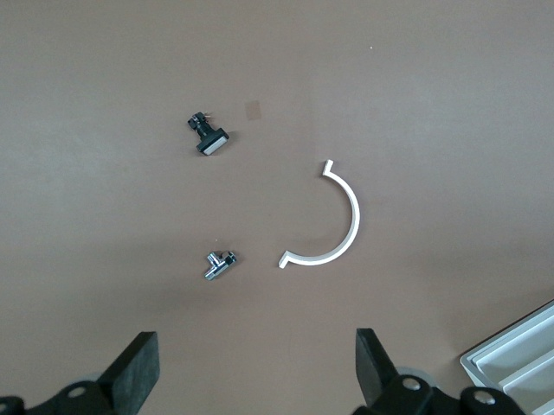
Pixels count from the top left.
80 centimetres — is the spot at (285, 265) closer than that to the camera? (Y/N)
Y

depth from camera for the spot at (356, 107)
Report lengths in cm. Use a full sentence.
Relative to the camera, the spot at (356, 107) sits at a depth of 55.0 centimetres.

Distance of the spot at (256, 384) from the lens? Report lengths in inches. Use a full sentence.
The spot at (256, 384) has a depth from the camera of 23.6 inches.

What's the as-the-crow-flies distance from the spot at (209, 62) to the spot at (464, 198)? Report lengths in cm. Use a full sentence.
The actual distance between the spot at (209, 62) and the spot at (464, 198) is close to 48.2 centimetres.

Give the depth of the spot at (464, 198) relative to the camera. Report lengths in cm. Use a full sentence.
The spot at (464, 198) has a depth from the camera of 56.5 centimetres.

